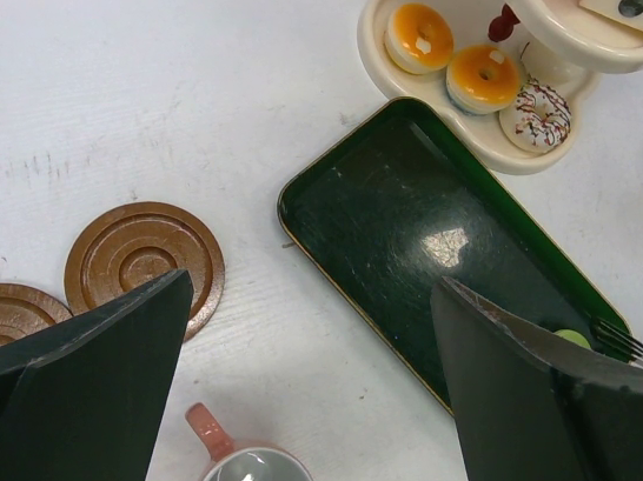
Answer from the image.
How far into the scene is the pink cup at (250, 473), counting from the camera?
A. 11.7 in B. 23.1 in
A
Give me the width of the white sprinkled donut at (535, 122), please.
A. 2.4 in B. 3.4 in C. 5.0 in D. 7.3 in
A
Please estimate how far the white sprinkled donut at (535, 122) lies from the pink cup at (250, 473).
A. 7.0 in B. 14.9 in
B
